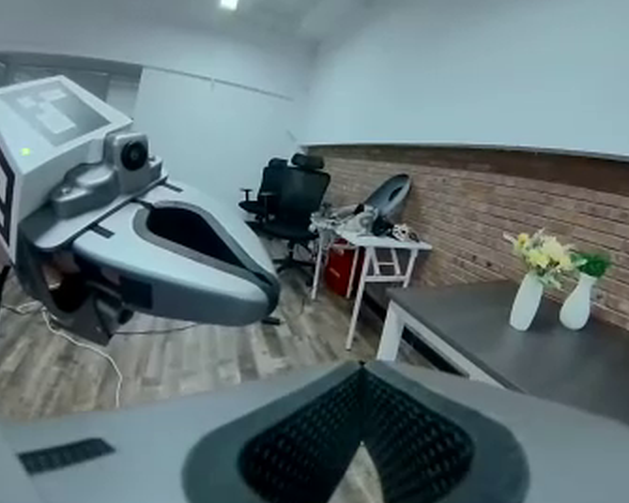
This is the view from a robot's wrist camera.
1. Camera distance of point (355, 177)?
~290 centimetres
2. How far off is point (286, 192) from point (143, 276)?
~294 centimetres
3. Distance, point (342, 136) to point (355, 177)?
~51 centimetres
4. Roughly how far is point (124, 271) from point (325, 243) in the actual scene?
~227 centimetres
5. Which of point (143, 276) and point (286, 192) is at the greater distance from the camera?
Point (286, 192)
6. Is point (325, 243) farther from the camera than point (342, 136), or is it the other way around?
Point (342, 136)
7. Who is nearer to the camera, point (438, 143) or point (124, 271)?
Point (124, 271)
